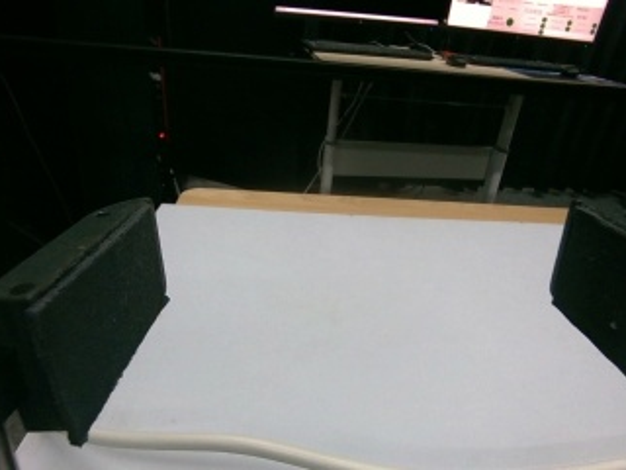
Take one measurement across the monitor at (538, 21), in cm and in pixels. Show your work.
Real span: about 57.7 cm
Endpoints: (447, 21), (601, 21)
Span in pixels = 601 - 447 = 154 px
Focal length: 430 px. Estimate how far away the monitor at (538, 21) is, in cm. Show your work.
Depth = focal length * real span / span in pixels = 430 * 57.7 / 154 = 161.1 cm
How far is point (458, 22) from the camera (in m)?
1.605
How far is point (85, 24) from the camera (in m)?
1.185
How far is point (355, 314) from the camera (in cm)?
32.4
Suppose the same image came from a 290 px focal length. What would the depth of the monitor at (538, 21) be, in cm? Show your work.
Depth = focal length * real span / span in pixels = 290 * 57.7 / 154 = 108.7 cm
